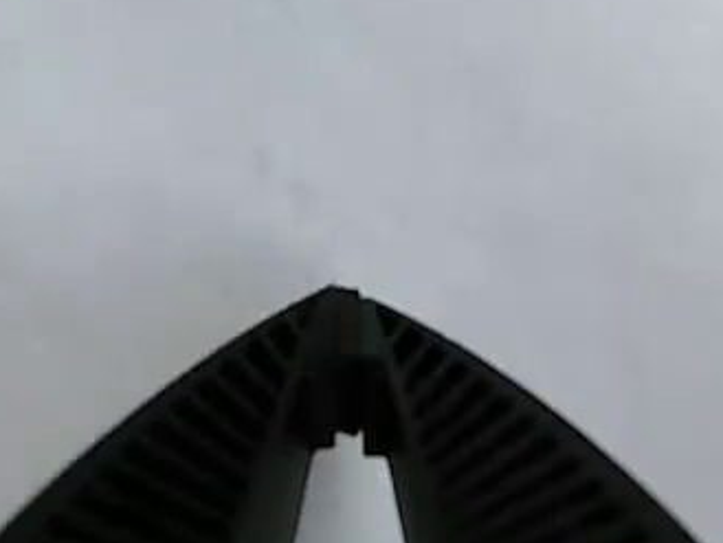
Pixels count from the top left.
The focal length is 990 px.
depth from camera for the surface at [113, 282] About 5.6 in from the camera.
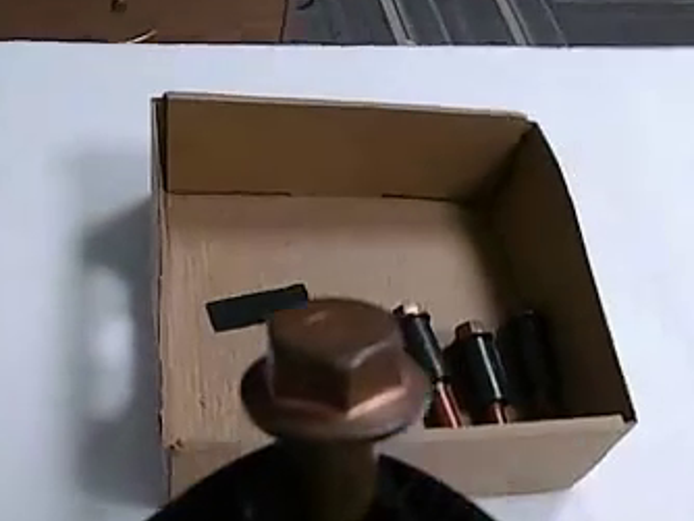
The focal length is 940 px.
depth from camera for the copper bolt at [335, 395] About 4.3 in from the camera.
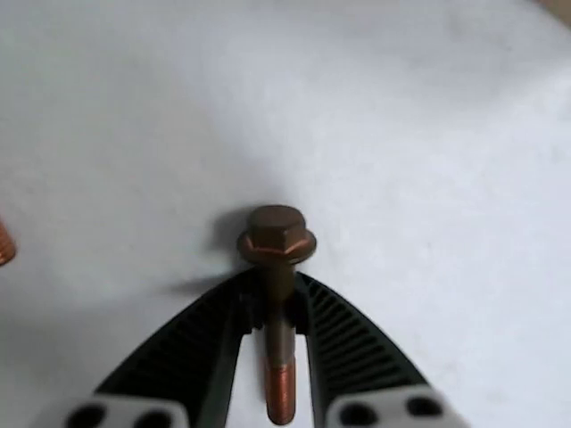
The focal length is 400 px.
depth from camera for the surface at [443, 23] About 4.3 in from the camera.
